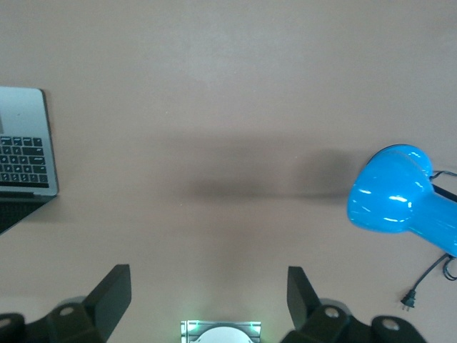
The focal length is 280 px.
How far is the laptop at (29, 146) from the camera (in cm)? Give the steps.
Physical size ≈ 23.1 cm
Edge pixels: (29, 88), (29, 214)
Apparent size = 214 - 88 = 126 px
Depth = focal length × physical size / apparent size = 280 × 23.1 / 126 = 51.3 cm
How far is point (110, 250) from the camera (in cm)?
61.5
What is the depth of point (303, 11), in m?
0.480
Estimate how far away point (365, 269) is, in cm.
64.1
